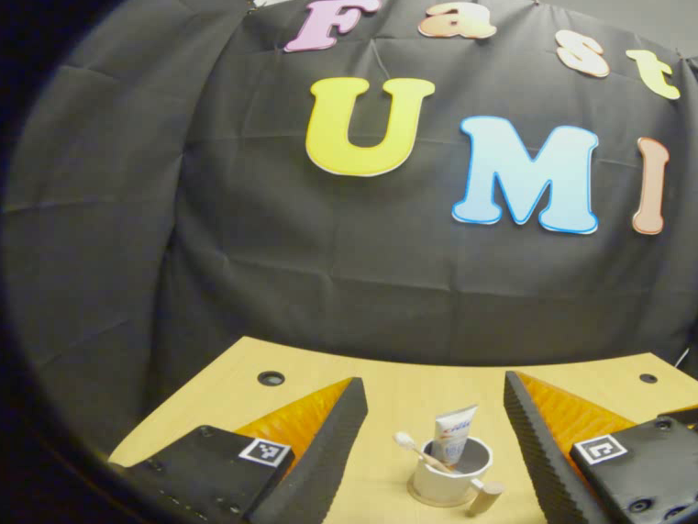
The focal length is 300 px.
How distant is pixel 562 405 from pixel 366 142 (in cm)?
84.1

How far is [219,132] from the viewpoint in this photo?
85.8 centimetres

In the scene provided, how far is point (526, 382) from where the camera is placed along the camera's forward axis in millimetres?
114

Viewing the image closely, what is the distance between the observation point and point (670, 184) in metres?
0.487

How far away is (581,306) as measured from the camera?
0.643 meters

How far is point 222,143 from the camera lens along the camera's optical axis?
2.819ft

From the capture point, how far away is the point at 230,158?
2.812 ft

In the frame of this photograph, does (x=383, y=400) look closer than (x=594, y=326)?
Yes

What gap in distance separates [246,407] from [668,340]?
1330 mm

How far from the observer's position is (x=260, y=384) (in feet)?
1.816

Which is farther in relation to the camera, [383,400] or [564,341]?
[564,341]

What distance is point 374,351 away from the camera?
810 mm

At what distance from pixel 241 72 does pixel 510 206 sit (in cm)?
110.0

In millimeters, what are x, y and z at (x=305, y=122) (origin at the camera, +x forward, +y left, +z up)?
(798, 158, 466)

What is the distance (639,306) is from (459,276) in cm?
64.4

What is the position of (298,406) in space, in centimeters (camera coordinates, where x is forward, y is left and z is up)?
(12.0, 2.8, -7.5)

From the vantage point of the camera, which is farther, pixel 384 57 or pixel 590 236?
pixel 384 57

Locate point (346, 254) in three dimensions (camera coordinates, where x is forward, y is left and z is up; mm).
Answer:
(809, 8, 22)

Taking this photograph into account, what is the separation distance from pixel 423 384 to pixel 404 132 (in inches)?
29.31

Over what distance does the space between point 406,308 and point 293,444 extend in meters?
0.717

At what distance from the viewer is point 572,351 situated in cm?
66.4
